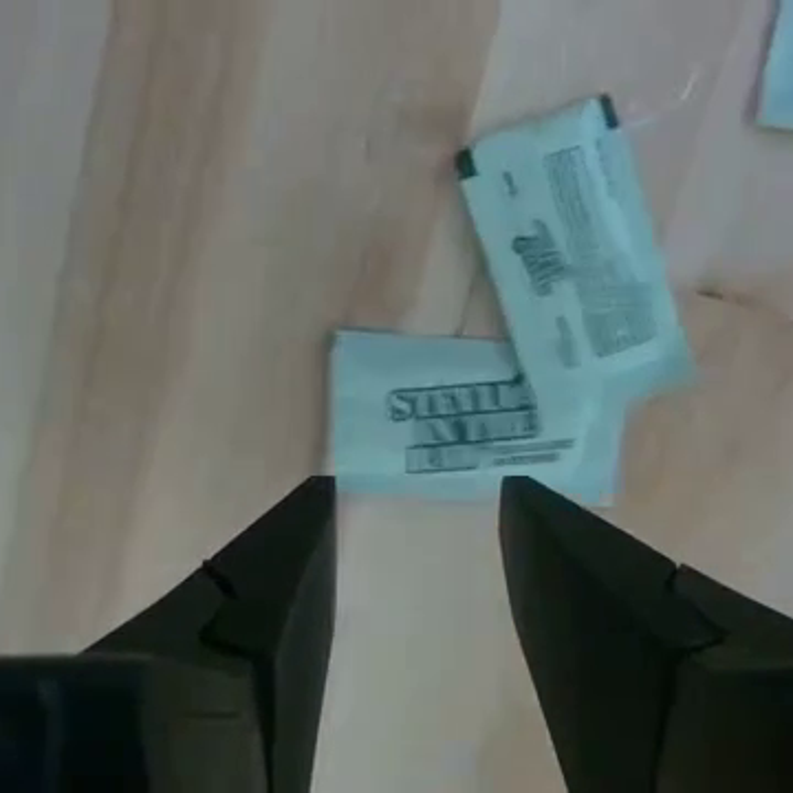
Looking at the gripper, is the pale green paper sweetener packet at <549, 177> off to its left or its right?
Right
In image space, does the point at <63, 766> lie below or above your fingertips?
Below
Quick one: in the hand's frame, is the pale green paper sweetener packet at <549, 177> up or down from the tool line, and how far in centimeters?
Up: 4.6 centimetres
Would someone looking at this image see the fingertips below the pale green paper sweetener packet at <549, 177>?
Yes
